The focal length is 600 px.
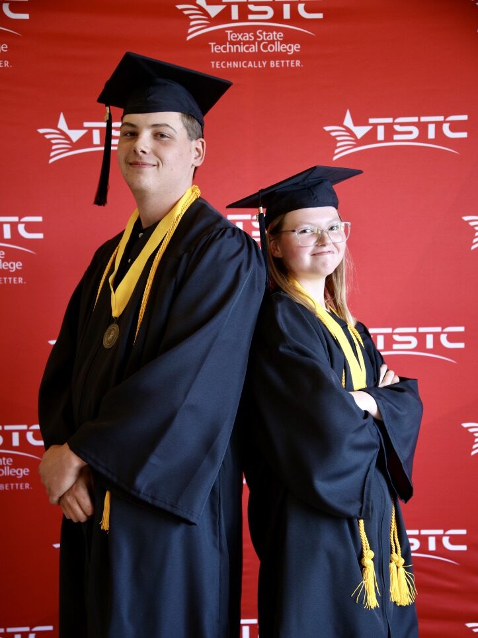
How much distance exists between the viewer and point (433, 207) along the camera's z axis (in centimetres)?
303

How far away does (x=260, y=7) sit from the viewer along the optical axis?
2986 millimetres

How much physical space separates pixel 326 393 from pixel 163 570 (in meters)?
0.65

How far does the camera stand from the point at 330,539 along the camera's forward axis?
1.80 meters

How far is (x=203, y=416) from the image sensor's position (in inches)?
63.3

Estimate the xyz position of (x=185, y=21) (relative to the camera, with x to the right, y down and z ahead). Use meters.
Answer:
(-0.26, -1.46, 2.96)

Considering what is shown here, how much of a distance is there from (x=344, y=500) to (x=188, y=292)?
74cm

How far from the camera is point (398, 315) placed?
3.05 metres

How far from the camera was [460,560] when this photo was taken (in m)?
3.10

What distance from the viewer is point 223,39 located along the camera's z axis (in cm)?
298

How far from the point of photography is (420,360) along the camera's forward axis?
306cm

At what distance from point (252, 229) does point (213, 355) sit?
5.33 ft

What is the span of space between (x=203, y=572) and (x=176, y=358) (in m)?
0.61

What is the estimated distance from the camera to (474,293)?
9.98 ft

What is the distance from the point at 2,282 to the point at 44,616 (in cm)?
170

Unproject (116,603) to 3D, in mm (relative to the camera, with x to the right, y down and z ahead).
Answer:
(-326, 759, 1609)

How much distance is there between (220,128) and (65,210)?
0.87 meters

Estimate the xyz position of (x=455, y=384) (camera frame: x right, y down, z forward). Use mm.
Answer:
(1097, 330, 3062)
